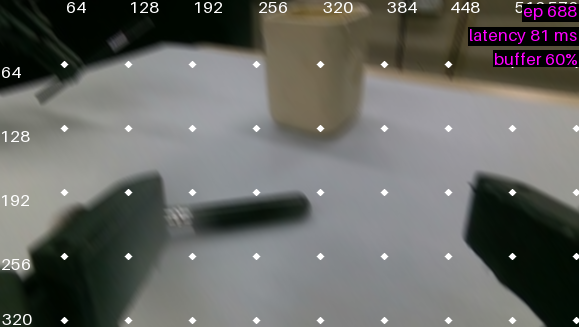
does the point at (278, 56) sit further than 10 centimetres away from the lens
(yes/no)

yes

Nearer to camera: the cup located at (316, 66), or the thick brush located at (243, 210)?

thick brush

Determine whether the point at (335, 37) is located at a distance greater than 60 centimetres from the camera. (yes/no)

no

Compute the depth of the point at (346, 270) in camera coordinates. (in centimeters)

18.0

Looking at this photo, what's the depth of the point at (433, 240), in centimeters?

19.5

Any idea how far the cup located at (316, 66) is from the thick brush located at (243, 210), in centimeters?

13.6

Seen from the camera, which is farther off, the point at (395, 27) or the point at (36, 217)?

point at (395, 27)

